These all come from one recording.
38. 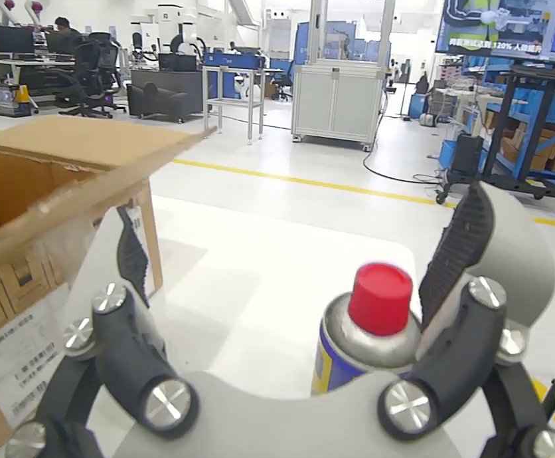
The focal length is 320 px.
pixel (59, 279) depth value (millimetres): 293
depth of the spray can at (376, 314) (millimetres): 172
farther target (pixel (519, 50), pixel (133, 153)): pixel (519, 50)
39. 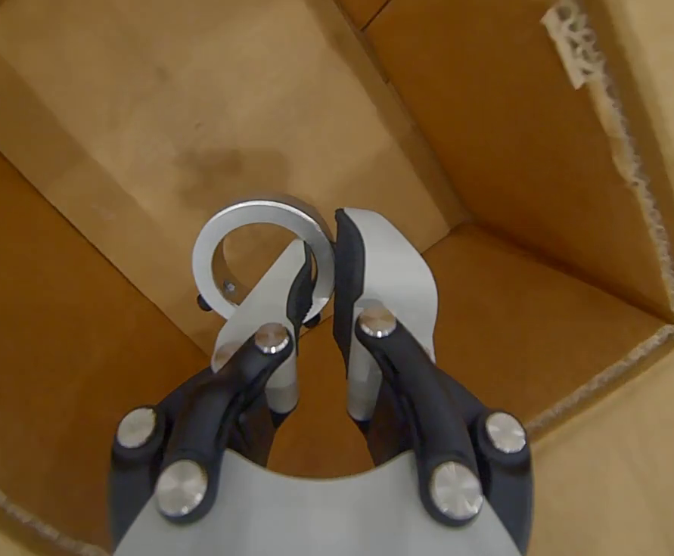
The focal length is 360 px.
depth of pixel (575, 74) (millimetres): 90
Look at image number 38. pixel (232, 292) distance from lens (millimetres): 448
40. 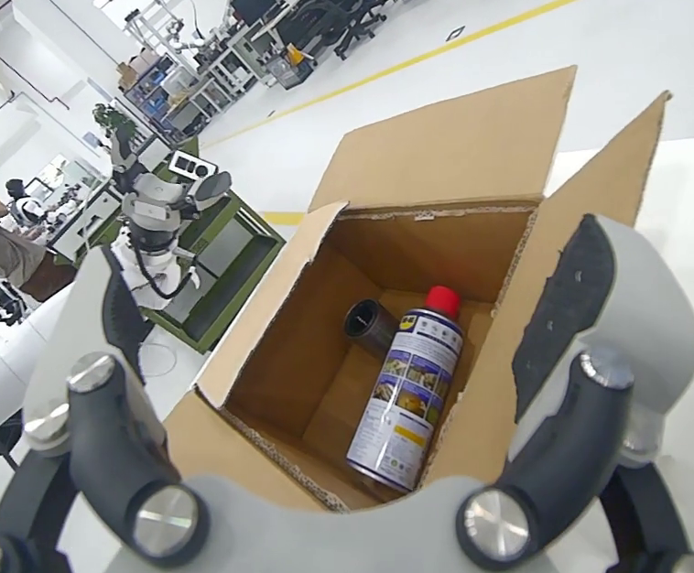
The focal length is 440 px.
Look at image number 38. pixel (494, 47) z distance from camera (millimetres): 1949
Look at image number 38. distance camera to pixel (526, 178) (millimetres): 2414
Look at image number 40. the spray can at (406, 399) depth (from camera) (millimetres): 409
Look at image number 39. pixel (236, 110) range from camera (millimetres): 212
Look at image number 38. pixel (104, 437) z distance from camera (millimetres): 292
